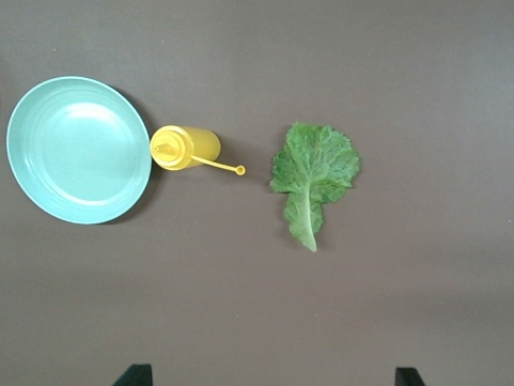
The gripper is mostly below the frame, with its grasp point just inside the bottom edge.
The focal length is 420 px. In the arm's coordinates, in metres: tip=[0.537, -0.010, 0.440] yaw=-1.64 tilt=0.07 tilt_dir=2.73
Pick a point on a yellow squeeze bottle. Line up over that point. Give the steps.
Yellow squeeze bottle: at (187, 148)
Spot straight below the gripper: (301, 215)
Gap right in the picture ≈ -0.118 m
Gap up in the picture ≈ 0.092 m
Picture right, in the arm's axes = (cos(yaw), sin(yaw)) = (cos(-1.64), sin(-1.64)) = (-0.069, -0.998)
Picture up, in the arm's axes = (-sin(yaw), cos(yaw)) = (0.998, -0.069)
Move = gap right × picture right + gap up × picture up = -0.118 × (-0.069, -0.998) + 0.092 × (0.998, -0.069) = (0.100, 0.111) m
Target = tip + move = (0.537, -0.010) + (0.100, 0.111) = (0.637, 0.101) m
Length of the move = √(0.100² + 0.111²) = 0.149 m
Lined up to begin with (within 0.02 m)? 0.149 ≥ 0.02, so no
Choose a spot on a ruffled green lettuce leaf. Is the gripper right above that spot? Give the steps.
Ruffled green lettuce leaf: at (313, 176)
Spot straight below the gripper: (301, 215)
Gap right in the picture ≈ 0.017 m
Gap up in the picture ≈ 0.051 m
Picture right, in the arm's axes = (cos(yaw), sin(yaw)) = (cos(-1.64), sin(-1.64)) = (-0.069, -0.998)
Picture up, in the arm's axes = (-sin(yaw), cos(yaw)) = (0.998, -0.069)
Move = gap right × picture right + gap up × picture up = 0.017 × (-0.069, -0.998) + 0.051 × (0.998, -0.069) = (0.050, -0.020) m
Target = tip + move = (0.537, -0.010) + (0.050, -0.020) = (0.587, -0.030) m
Length of the move = √(0.050² + (-0.020)²) = 0.054 m
Lined up (within 0.02 m)? 0.054 ≥ 0.02, so no
